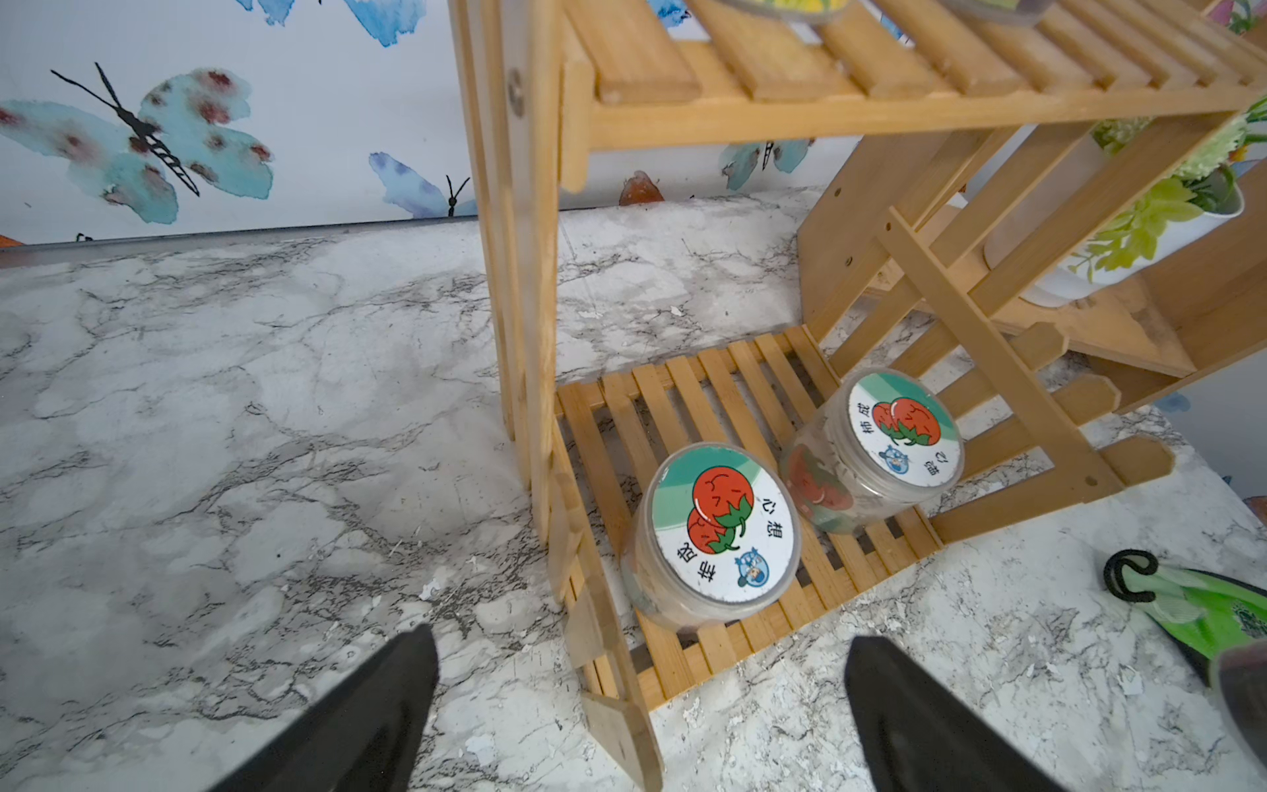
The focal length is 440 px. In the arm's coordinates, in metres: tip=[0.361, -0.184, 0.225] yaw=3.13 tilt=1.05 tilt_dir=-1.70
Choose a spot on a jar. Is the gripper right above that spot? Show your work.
Jar: pixel (710, 556)
Going straight down, the gripper lands at: (570, 690)
Offset right in the picture ≈ 0.055 m
Offset up in the picture ≈ 0.049 m
Picture right, in the arm's axes = (cos(yaw), sin(yaw)) = (cos(3.13), sin(3.13)) = (-1.000, 0.012)
Picture up, in the arm's axes = (-sin(yaw), cos(yaw)) = (-0.012, -1.000)
Move = offset right × picture right + offset up × picture up = 0.055 × (-1.000, 0.012) + 0.049 × (-0.012, -1.000) = (-0.056, -0.048) m
Target = tip + move = (0.361, -0.184) + (-0.056, -0.048) = (0.305, -0.232) m
Length of the move = √((-0.056)² + (-0.048)²) = 0.074 m
Lined up (within 0.02 m)? 0.074 ≥ 0.02, so no
